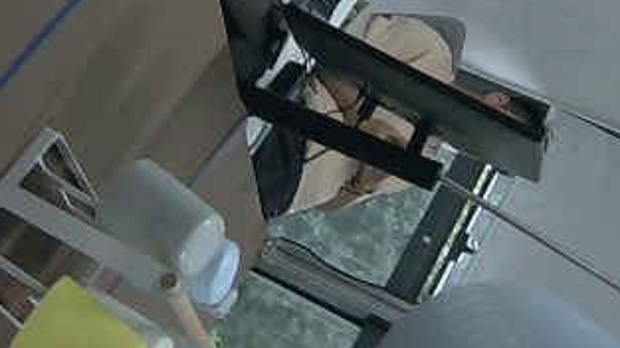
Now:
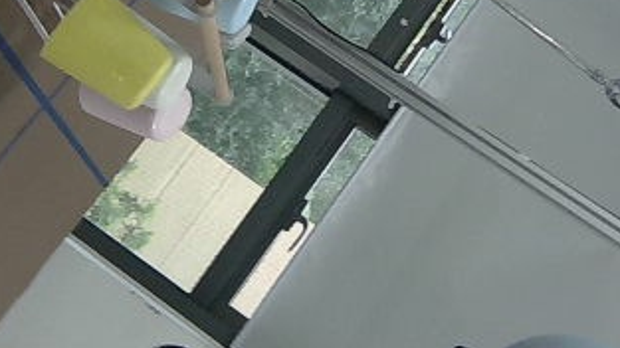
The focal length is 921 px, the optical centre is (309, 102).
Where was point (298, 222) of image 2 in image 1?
out of view
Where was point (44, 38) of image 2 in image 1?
[24, 334]
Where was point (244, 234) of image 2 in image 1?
out of view
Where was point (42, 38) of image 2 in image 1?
[22, 335]
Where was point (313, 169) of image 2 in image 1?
out of view
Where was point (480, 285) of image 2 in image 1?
out of view
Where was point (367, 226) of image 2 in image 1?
out of view
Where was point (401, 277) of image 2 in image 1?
out of view
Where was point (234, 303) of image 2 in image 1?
out of view
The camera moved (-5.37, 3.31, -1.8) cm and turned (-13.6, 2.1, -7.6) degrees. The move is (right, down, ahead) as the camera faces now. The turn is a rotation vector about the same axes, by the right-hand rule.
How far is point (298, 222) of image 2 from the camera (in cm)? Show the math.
Same point in image 1: out of view, so can't triangulate
Depth by eye ≈ 277.2 cm
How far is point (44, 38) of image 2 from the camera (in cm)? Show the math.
Same point in image 1: (24, 334)
Lens distortion: small
Without the rotation = (24, 334) rotated by (13.6, -2.1, 7.6) degrees = (-19, 72)
Shift in x = -19 − 44 = -63 px
Pixels from centre = -19 − 309 = -328 px
Depth = (focal length × move right − pixels from centre × move ahead) ÷ shift = (921 × (-5.37) − (-328) × (-1.8)) ÷ (-63) = (-4945.77 − 590.4) ÷ (-63) = -5536.17 ÷ (-63) = 87.9 cm
